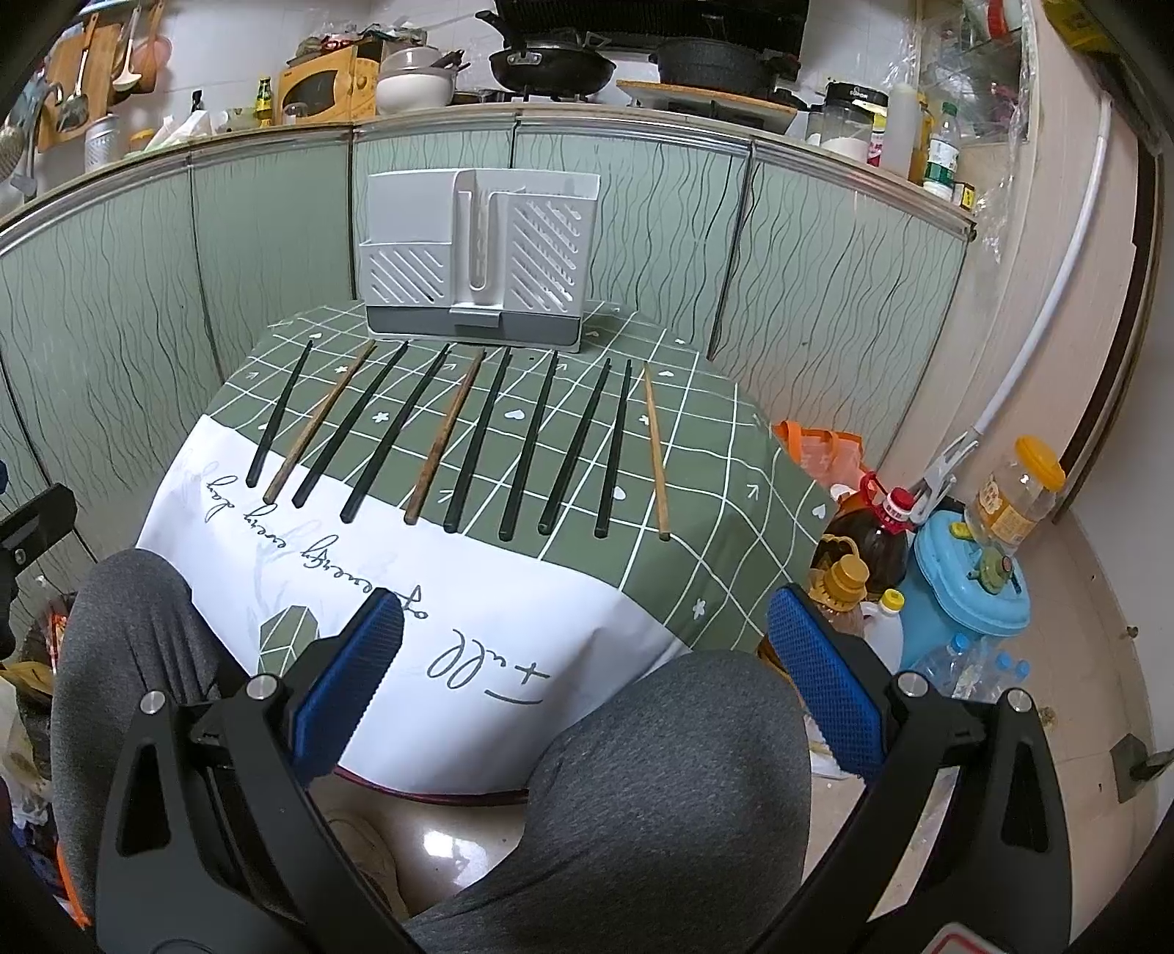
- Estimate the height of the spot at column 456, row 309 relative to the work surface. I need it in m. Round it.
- It's 0.04 meters up.
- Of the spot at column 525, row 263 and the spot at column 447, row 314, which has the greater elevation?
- The spot at column 525, row 263 is higher.
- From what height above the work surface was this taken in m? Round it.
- The camera is at 0.20 meters.
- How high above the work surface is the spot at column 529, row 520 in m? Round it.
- Its height is 0.00 meters.
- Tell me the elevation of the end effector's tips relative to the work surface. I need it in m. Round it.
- I'd estimate 0.09 meters.
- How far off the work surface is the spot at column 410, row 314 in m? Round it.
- It's 0.03 meters up.
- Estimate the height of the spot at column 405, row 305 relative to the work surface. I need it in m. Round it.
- Its height is 0.04 meters.
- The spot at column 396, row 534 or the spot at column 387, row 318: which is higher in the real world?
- It's the spot at column 387, row 318.
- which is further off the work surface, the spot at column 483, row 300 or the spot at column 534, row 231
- The spot at column 534, row 231 is higher.
